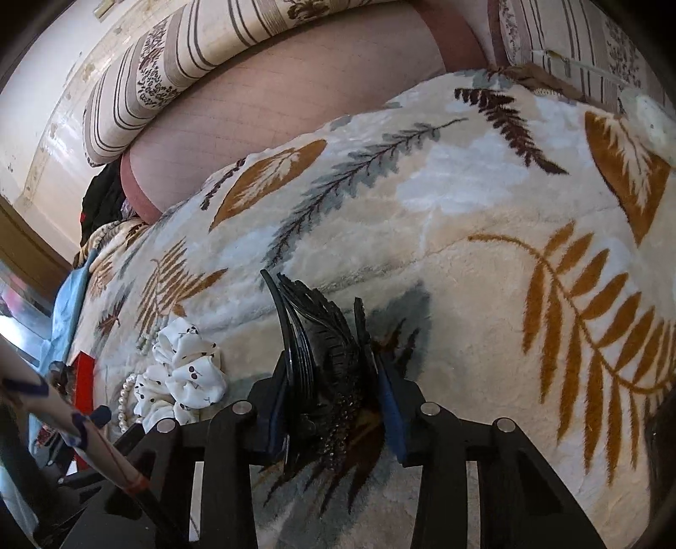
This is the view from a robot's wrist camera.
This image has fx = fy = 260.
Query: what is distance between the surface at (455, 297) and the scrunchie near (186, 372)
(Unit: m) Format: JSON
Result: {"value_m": 0.158}
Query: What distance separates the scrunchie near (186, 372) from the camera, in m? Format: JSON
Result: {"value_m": 0.133}
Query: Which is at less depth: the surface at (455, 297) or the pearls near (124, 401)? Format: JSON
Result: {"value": "surface at (455, 297)"}
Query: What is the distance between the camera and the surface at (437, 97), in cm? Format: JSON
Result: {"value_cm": 24.8}
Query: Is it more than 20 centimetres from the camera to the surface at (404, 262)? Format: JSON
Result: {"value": false}
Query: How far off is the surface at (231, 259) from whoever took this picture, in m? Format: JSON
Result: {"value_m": 0.217}
